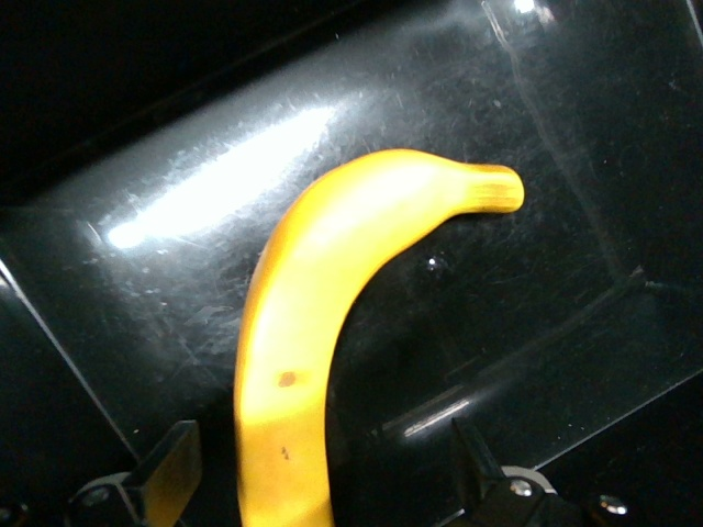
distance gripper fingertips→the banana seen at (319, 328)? Roughly 47 mm
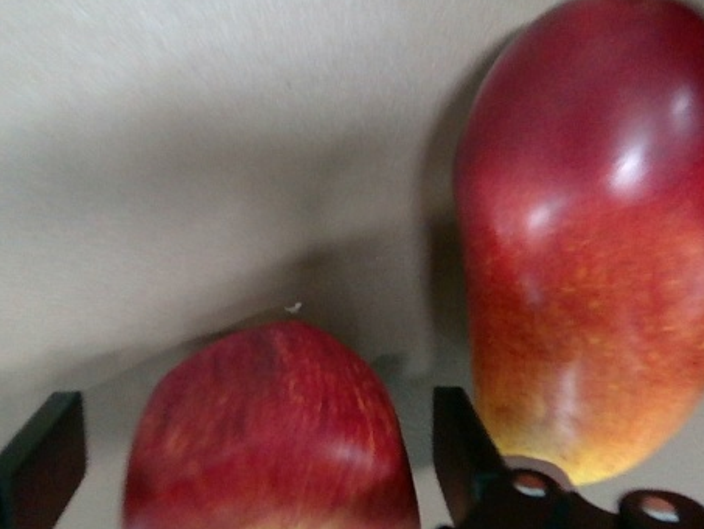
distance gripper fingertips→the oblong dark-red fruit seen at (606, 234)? Roughly 98 mm
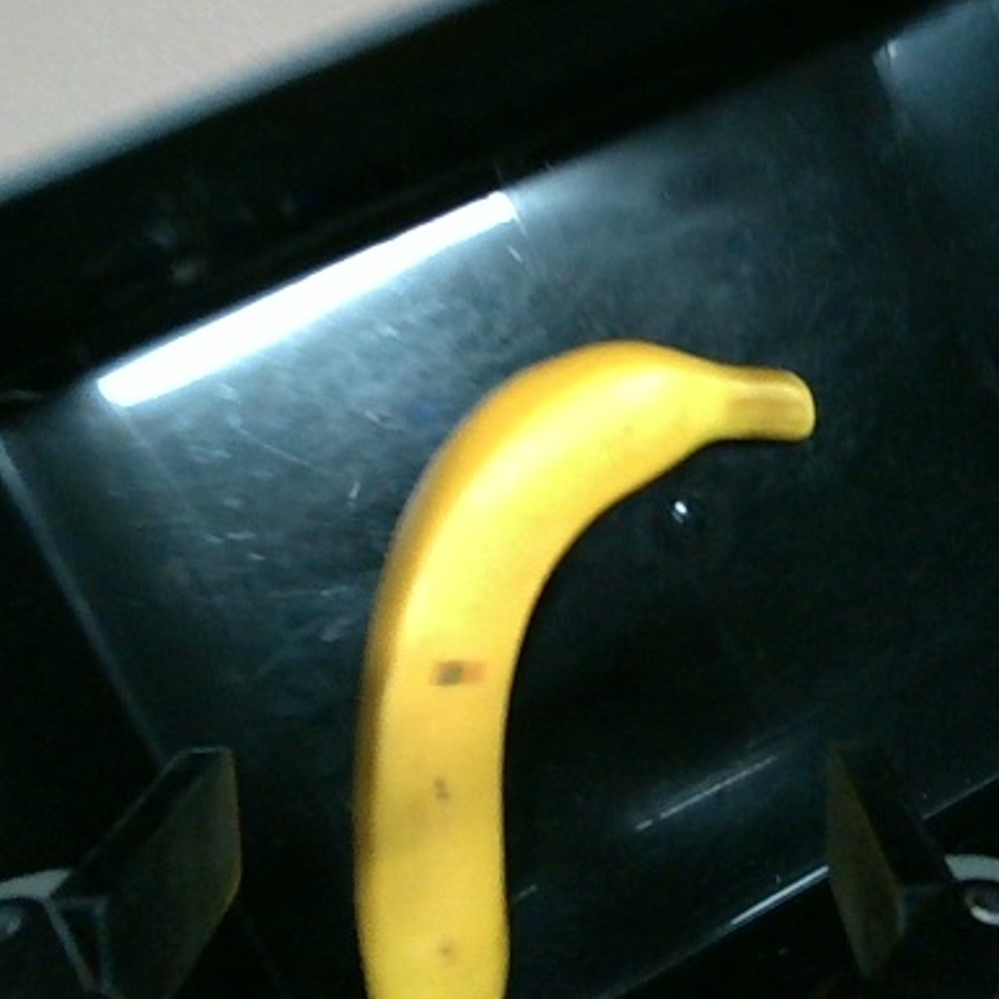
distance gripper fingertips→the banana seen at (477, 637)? Roughly 66 mm
